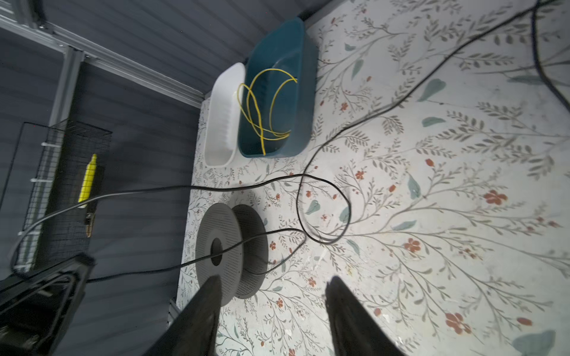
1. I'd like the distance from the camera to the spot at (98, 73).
62.2 cm
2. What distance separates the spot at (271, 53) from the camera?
44.7 cm
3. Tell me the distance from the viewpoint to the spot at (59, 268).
17.0 cm
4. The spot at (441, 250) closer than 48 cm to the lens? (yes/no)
yes
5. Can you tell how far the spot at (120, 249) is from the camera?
64.4 cm
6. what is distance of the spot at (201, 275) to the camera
46.3 cm
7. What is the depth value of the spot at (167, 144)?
75.2 cm
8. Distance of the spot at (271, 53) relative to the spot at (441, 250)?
44.6 cm
